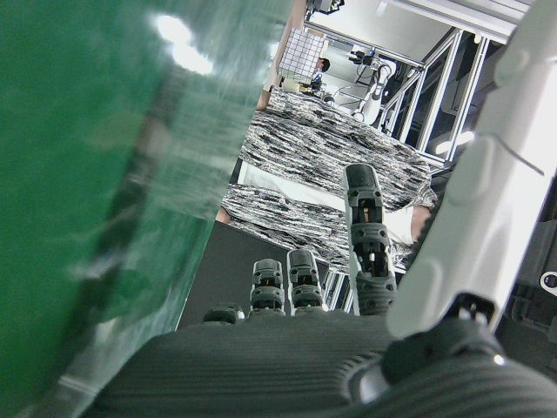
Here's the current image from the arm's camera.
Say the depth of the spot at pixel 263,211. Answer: 131.9cm
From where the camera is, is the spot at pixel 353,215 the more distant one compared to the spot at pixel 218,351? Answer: yes
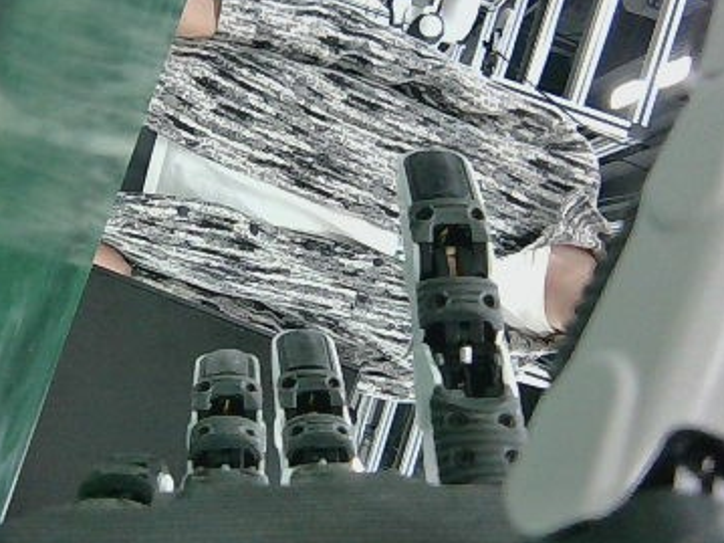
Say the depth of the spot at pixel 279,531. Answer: 9.4cm
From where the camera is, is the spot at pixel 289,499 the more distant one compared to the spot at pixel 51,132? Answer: no
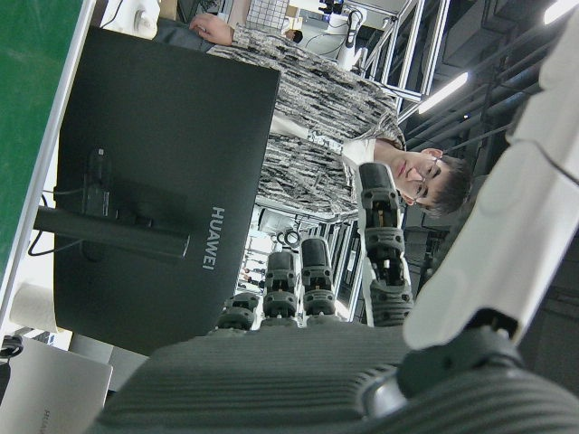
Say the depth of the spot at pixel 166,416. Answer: 8.7cm
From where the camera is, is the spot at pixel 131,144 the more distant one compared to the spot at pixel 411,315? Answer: yes
